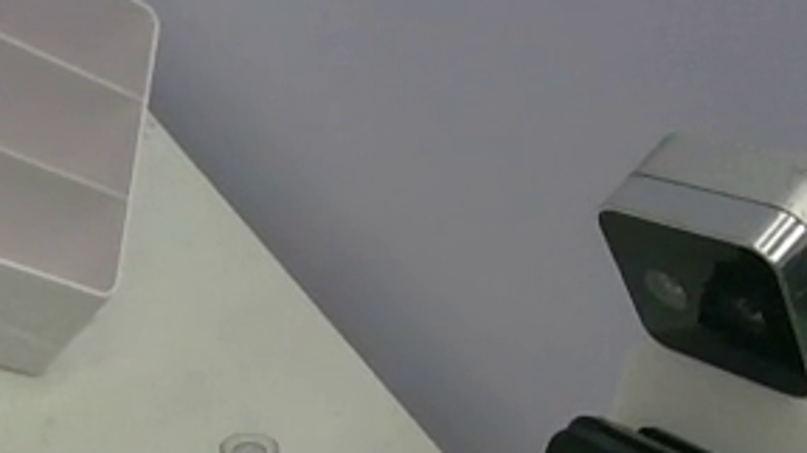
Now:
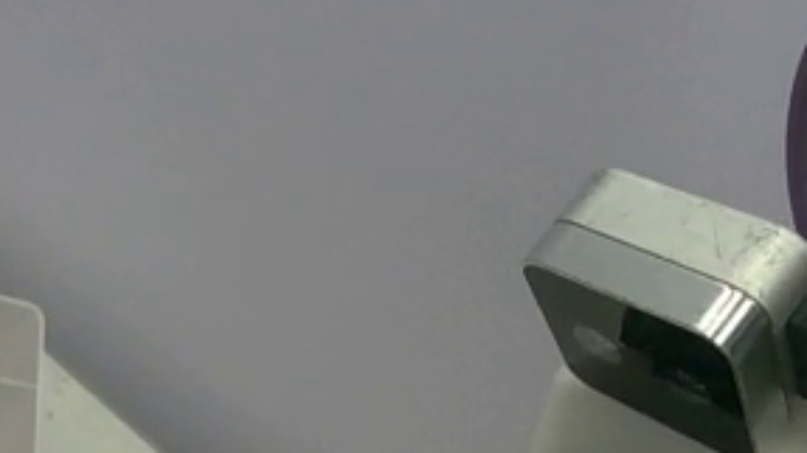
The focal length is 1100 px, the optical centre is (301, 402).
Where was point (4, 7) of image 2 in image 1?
out of view
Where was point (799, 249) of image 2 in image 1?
moved
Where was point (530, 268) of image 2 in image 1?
moved
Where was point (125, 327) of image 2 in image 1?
[222, 80]
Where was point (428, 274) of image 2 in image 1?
[587, 55]
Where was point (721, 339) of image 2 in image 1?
moved
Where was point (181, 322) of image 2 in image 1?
[288, 80]
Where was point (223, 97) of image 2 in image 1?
out of view
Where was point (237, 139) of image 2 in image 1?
out of view
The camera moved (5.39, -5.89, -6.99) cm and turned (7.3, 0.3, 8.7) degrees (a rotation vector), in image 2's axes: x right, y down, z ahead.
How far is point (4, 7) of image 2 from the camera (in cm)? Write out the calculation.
In image 1: out of view, so can't triangulate
Depth ≈ 83.8 cm
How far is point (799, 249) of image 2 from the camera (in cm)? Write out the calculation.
In image 1: it moved, so can't triangulate
Depth ≈ 16.7 cm
